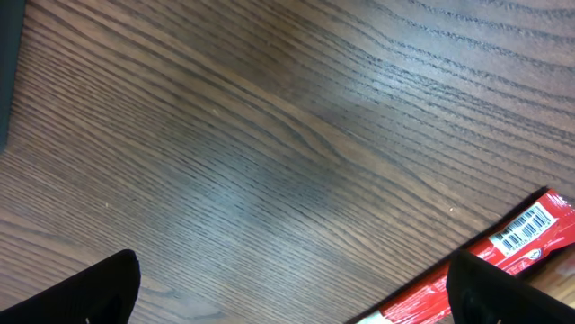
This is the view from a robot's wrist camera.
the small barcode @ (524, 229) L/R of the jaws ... right
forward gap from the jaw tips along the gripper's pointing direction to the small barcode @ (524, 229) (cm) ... 6.1
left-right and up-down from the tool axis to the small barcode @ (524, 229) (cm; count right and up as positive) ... (13.6, -3.5)
